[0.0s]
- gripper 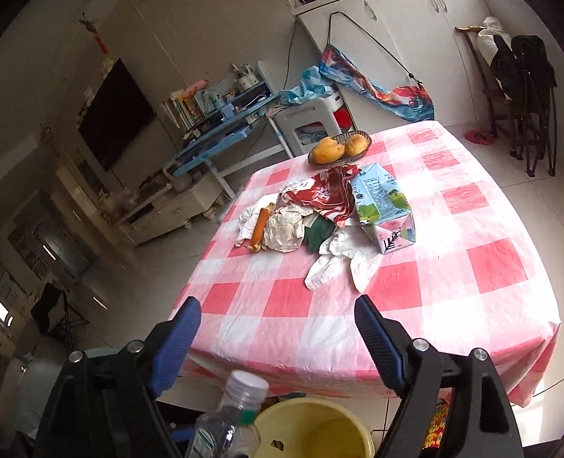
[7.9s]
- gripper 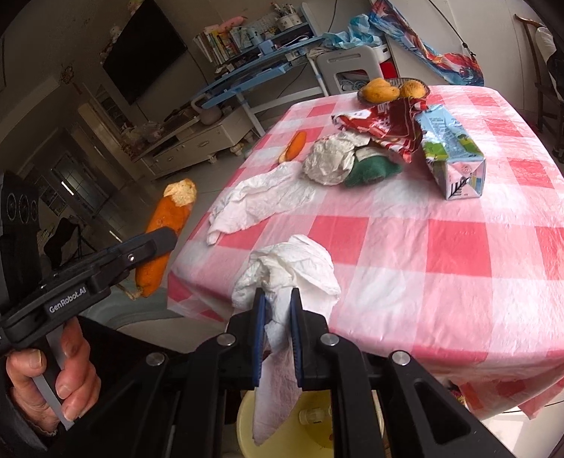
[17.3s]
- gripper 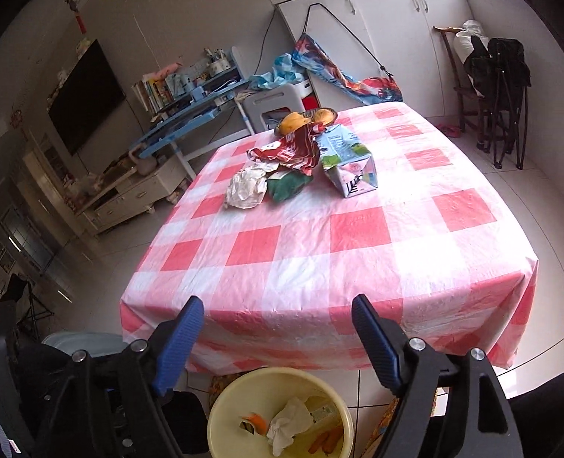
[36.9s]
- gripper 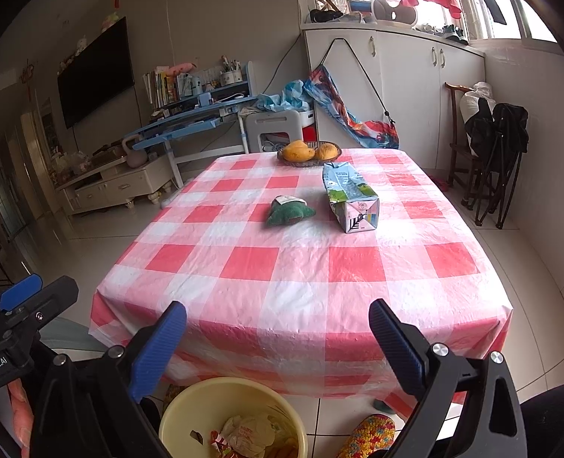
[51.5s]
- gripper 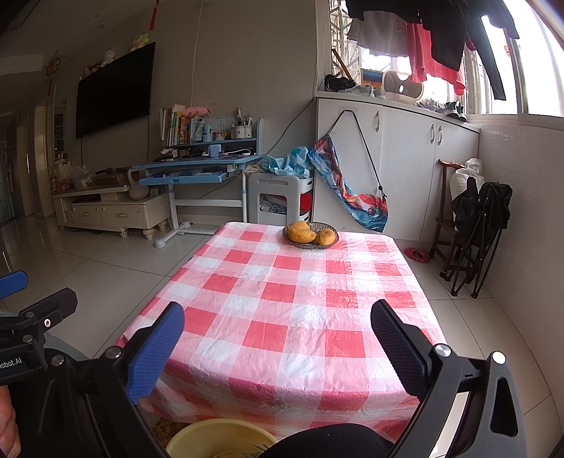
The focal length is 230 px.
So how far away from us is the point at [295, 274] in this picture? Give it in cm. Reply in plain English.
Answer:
Looks like 45.8 centimeters.
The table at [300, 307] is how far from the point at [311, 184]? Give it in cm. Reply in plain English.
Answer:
About 113.0 centimeters.
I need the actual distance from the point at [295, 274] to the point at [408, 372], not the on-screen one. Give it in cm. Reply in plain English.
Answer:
Straight line: 39.5 centimeters.
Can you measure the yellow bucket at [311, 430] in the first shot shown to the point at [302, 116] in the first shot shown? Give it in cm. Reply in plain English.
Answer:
Around 135.6 centimeters.
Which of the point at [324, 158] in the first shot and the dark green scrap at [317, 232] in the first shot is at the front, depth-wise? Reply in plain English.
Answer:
The dark green scrap at [317, 232] in the first shot is in front.
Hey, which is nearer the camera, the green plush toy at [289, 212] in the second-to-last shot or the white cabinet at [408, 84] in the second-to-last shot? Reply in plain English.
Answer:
The green plush toy is nearer.
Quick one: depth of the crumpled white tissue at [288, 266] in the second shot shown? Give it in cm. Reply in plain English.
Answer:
About 12.2 centimeters.
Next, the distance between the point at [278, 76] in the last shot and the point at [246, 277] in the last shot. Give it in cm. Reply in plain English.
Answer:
Around 151.2 centimeters.
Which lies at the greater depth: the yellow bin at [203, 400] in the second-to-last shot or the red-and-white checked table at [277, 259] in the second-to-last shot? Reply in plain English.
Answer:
Looks like the yellow bin.
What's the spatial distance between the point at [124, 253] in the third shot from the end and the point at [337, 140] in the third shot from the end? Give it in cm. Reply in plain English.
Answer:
Straight line: 176.1 centimeters.
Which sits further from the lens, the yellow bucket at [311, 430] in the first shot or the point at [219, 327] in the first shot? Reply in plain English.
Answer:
The yellow bucket at [311, 430] in the first shot is deeper.
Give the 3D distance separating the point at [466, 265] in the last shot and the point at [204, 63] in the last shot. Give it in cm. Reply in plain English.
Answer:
Somewhere around 235.0 centimeters.
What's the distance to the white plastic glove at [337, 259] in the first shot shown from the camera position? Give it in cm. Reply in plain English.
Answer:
Roughly 25.7 centimeters.
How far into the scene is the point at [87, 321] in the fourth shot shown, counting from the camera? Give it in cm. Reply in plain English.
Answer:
The depth is 68.4 centimeters.
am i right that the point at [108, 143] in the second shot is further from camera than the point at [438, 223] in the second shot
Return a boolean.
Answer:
True
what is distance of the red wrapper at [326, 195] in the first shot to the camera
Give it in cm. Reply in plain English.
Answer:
Roughly 31.3 centimeters.
